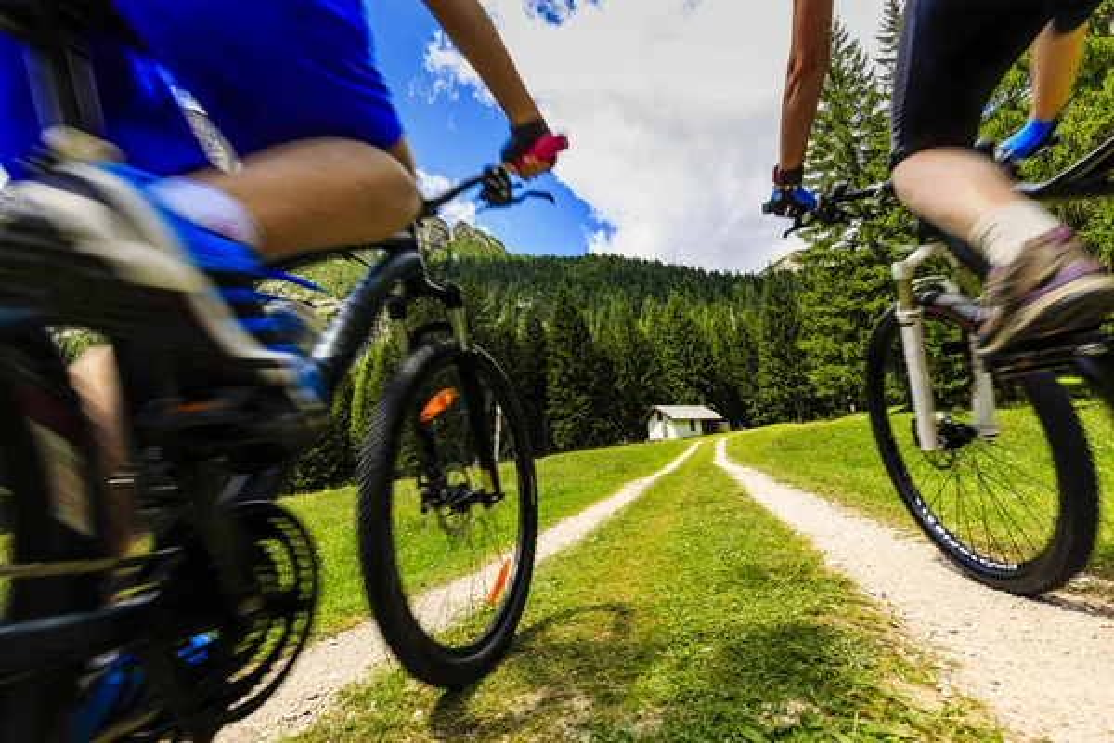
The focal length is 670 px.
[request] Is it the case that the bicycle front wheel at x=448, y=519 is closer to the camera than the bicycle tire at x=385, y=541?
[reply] No
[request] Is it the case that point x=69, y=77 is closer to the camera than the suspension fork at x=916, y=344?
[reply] Yes
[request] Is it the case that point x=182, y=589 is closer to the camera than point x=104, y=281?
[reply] No
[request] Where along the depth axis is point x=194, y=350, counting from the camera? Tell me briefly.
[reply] Estimated at 71.0cm.
